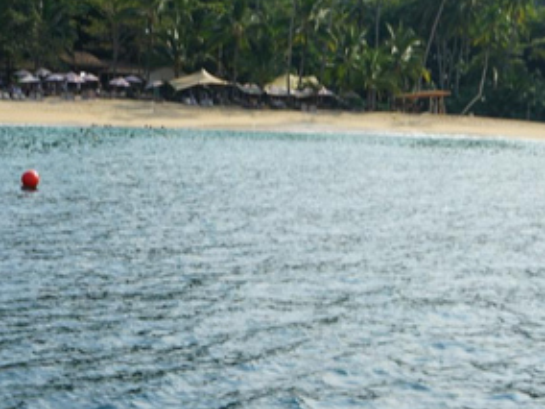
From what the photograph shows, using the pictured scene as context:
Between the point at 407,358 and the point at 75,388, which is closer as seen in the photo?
the point at 75,388

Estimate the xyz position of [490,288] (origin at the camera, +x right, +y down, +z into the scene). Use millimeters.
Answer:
(4003, 1556, 19114)

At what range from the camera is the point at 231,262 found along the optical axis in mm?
20709

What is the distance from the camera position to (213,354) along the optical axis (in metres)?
13.6

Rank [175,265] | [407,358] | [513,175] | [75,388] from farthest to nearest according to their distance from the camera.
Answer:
[513,175]
[175,265]
[407,358]
[75,388]

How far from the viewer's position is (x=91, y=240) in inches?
900

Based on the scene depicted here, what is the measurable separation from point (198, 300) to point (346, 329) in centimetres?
271

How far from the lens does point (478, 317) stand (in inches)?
649

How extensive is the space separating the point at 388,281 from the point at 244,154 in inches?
1315

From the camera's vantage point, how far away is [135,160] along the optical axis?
4522 cm

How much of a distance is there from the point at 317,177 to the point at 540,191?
863cm

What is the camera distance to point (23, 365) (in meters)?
12.6

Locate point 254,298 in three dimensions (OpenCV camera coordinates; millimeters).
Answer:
(-298, 1560, 17263)

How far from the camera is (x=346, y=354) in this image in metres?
13.9

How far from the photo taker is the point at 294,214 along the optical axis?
29031mm

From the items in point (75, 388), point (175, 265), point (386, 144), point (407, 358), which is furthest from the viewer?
point (386, 144)

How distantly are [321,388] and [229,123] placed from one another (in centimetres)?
6622

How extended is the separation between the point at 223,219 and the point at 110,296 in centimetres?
1006

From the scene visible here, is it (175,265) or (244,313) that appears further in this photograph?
(175,265)

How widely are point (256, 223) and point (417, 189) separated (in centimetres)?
1363

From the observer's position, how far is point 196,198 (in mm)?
31376

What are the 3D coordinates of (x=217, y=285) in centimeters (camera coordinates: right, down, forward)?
(-95, 141, 1822)
